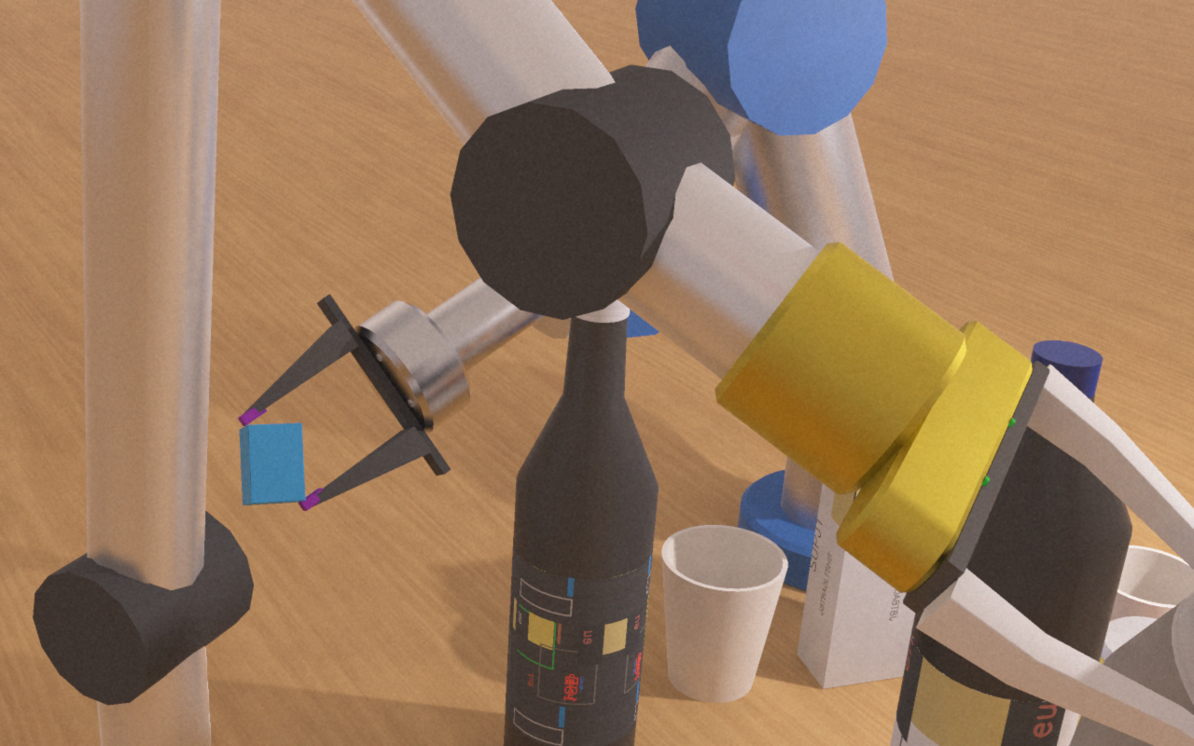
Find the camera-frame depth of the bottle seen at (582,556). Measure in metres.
I'd estimate 0.715 meters.
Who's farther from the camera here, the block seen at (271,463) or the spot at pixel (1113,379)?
The spot at pixel (1113,379) is deeper.
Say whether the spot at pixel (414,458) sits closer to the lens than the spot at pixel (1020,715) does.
Nope
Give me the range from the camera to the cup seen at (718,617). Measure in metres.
The depth is 0.841 meters.
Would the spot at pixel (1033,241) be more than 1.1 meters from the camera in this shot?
Yep
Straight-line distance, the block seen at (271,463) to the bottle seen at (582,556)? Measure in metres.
My estimate is 0.214 meters.
